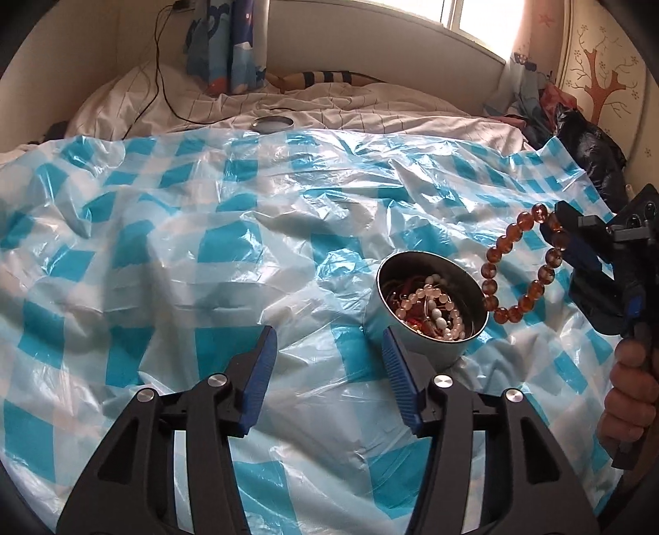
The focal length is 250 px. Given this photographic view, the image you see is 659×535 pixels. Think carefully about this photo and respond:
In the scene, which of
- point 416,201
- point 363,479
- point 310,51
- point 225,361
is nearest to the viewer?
point 363,479

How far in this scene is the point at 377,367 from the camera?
0.573 ft

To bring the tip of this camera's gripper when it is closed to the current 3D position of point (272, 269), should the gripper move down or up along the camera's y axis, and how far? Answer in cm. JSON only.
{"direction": "up", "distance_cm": 3.4}

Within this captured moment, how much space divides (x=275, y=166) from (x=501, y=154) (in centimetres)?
65.8

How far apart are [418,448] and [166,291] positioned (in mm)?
215

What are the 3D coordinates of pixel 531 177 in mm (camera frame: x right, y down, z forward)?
(614, -271, 544)

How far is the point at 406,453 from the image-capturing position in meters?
0.13

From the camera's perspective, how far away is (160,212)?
234mm

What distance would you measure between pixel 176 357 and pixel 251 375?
4.71 inches

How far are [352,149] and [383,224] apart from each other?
0.828 feet

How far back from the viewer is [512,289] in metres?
0.24

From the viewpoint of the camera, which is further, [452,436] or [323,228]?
[323,228]

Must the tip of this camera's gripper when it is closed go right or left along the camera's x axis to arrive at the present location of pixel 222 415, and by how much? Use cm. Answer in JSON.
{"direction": "left", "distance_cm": 3.1}

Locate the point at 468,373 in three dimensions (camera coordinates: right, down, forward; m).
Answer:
(0.118, 0.088, 0.175)

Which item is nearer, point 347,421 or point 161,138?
point 347,421

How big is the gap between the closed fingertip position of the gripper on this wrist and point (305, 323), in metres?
0.06

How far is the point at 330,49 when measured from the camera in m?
0.68

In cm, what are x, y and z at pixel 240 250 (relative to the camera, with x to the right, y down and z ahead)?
(-7.5, -1.6, 20.9)

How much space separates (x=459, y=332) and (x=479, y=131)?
76.3cm

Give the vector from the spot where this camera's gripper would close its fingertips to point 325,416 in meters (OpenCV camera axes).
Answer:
(-0.001, 0.059, 0.011)

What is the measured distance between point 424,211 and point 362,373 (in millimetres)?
268

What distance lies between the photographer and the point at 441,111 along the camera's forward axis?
2.495 feet

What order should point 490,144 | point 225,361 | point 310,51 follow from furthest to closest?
point 310,51
point 490,144
point 225,361

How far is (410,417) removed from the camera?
0.227 feet

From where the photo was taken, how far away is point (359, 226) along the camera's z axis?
291mm

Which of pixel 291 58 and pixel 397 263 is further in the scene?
pixel 291 58

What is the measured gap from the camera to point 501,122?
2.317ft
